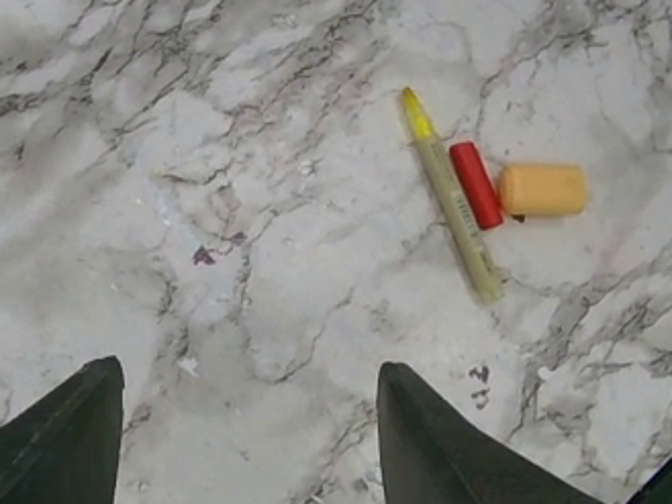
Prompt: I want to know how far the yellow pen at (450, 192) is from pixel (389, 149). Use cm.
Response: Close to 3.4 centimetres.

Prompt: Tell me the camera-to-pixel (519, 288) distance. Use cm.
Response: Roughly 38.1 centimetres.

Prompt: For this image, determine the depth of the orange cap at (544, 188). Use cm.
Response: 37.4 centimetres or so.

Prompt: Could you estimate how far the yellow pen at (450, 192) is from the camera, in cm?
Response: Somewhere near 37.1 centimetres.

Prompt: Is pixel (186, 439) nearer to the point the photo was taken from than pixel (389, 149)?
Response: Yep

